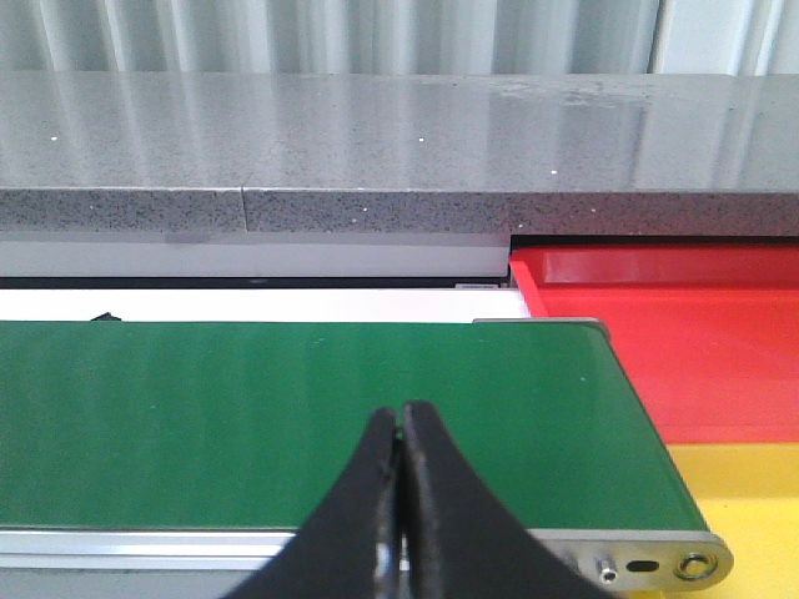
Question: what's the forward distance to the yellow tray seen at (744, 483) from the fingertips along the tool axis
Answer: Approximately 7.0 inches

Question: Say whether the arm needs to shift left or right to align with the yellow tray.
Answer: Right

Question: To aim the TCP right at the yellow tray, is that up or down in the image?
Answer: Down

